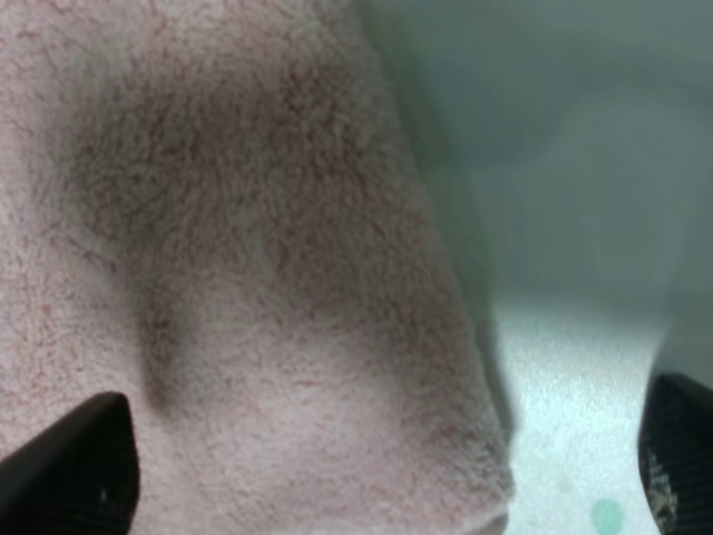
the depth at the surface at column 149, row 502 (inches)? Roughly is fine. Leave out the unit.
Answer:
6
how far away is the towel at pixel column 257, row 290 from the camera in this shot
(in inches) Roughly is fine. Leave out the unit.
Answer:
5
Tell me the distance from the viewpoint to the surface at column 495, row 447. (in inches) Roughly is fine. Leave out the unit.
Answer:
5
Measure how far the surface at column 632, row 86 and the towel at pixel column 257, row 290 are from each other. (in inches) Roughly is fine. Leave out the unit.
Answer:
3
Range to the surface at column 328, row 390 (inches)? Roughly is fine. Leave out the unit.
Answer:
5
Distance of the surface at column 632, row 86 from camera < 6 in? True or false?
Answer:
True
Report the depth value at the surface at column 371, row 217. (in inches) Roughly is fine. Leave out the unit.
Answer:
4
